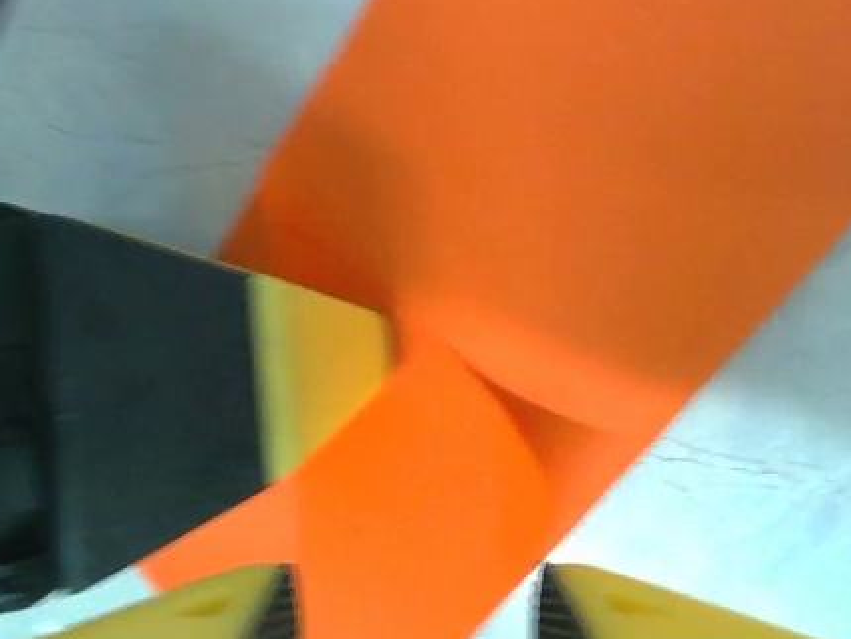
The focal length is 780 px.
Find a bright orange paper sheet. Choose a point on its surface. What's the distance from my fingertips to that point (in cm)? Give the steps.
Where the fingertips would meet: at (415, 602), depth ~ 9.3 cm
Bright orange paper sheet: at (639, 62), depth ~ 14.0 cm
Forward = object depth - fingertip depth = 14.0 - 9.3 = 4.7 cm
Right of the fingertips ~ 4.1 cm
Down from the fingertips ~ -7.9 cm
Straight-line distance = sqrt(forward**2 + right**2 + down**2) = sqrt(4.7**2 + 4.1**2 + (-7.9)**2) = 10.1 cm
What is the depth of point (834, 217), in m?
0.132
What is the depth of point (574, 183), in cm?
14.7
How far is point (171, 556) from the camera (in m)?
0.192
